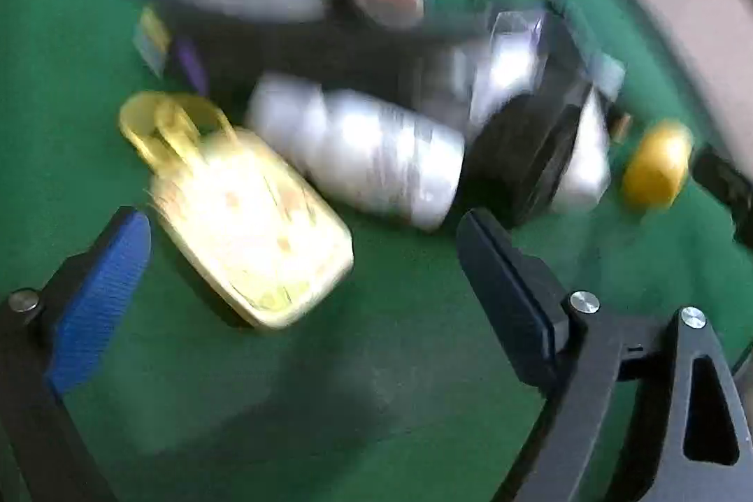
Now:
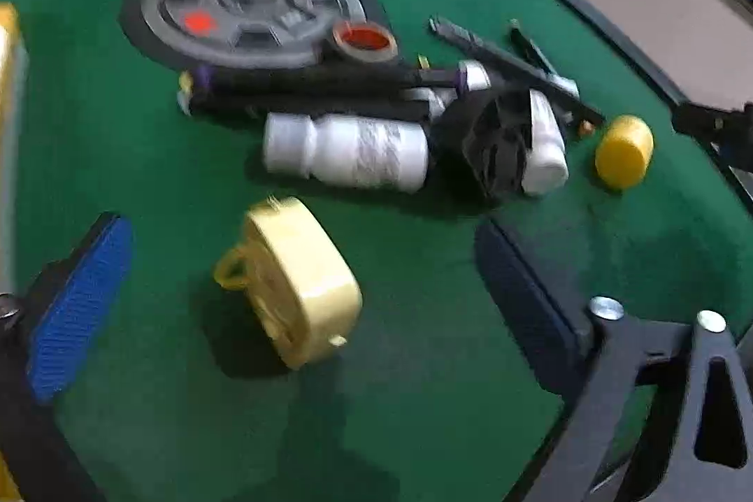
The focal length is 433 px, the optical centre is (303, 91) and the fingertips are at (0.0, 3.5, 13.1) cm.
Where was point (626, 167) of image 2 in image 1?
[656, 185]
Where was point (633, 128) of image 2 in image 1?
[670, 136]
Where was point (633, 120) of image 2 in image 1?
[671, 126]
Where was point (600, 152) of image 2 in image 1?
[632, 163]
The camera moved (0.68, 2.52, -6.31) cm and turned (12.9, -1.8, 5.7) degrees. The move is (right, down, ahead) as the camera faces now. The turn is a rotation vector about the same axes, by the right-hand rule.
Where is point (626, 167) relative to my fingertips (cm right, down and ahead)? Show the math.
Match in image 1: (656, 185)
Lens distortion: too large to triangulate
Depth ≈ 23.1 cm
Right of the camera ≈ 22.0 cm
Down from the camera ≈ 5.1 cm
Offset = (right, down, depth) - fingertips = (22.0, 5.1, 23.1) - (0.0, 3.5, 13.1) = (22.0, 1.6, 10.0) cm
Between the fingers? no
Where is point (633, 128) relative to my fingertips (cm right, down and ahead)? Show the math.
Match in image 1: (670, 136)
Lens distortion: too large to triangulate
Depth ≈ 23.5 cm
Right of the camera ≈ 22.9 cm
Down from the camera ≈ 2.5 cm
Offset = (right, down, depth) - fingertips = (22.9, 2.5, 23.5) - (0.0, 3.5, 13.1) = (22.9, -1.0, 10.4) cm
Between the fingers? no
